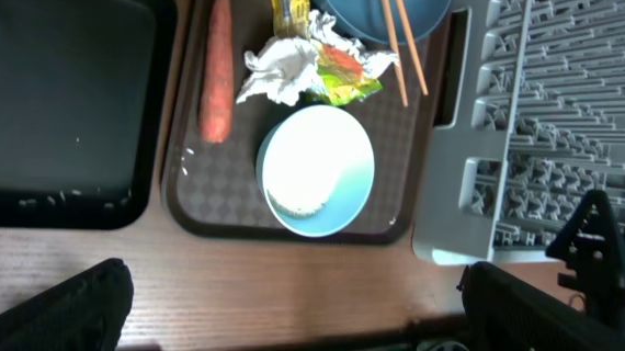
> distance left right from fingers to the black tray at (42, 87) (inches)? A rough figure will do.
left 7 inches
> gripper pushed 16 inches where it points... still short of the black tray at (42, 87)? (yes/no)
no
